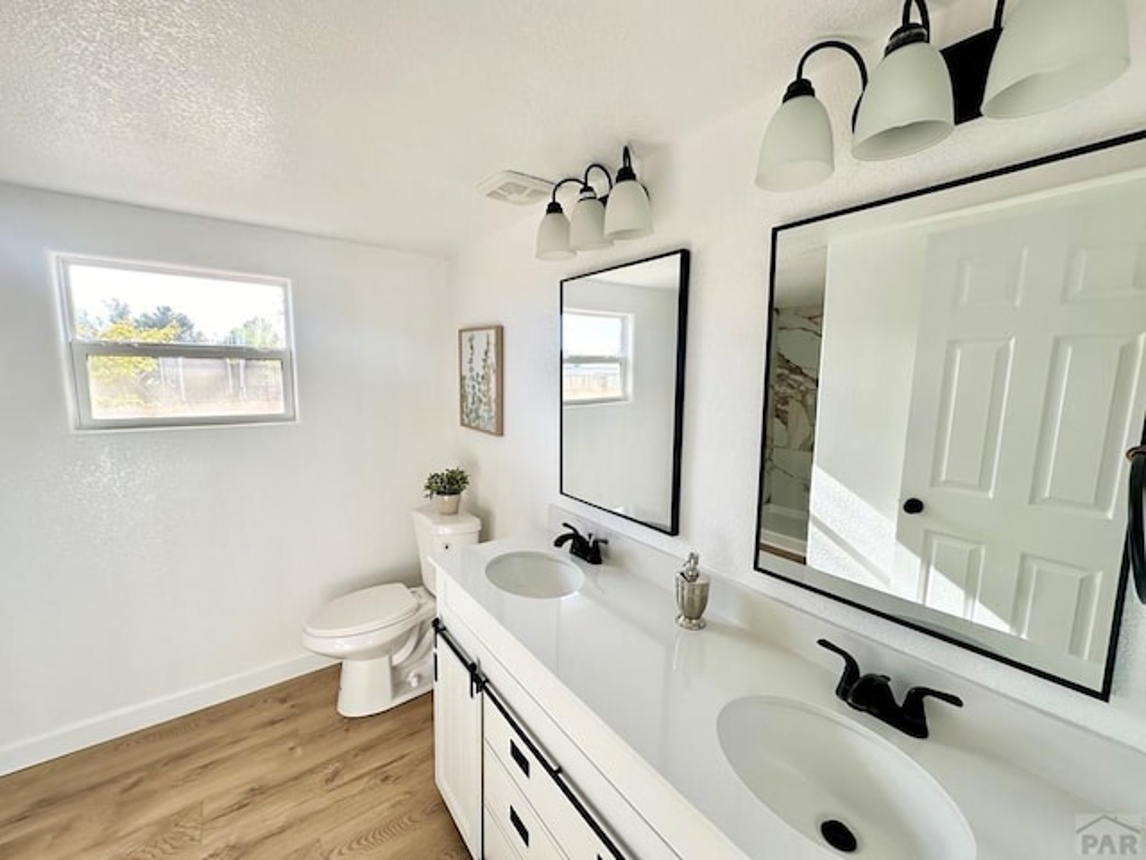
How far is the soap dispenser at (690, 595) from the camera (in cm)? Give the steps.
Opposite edges: (692, 551), (692, 630)
True span ~ 19.4 cm
Apparent span = 630 - 551 = 79 px
Focal length ~ 470 px
Distance = focal length * true span / apparent span = 470 * 19.4 / 79 = 115.4 cm
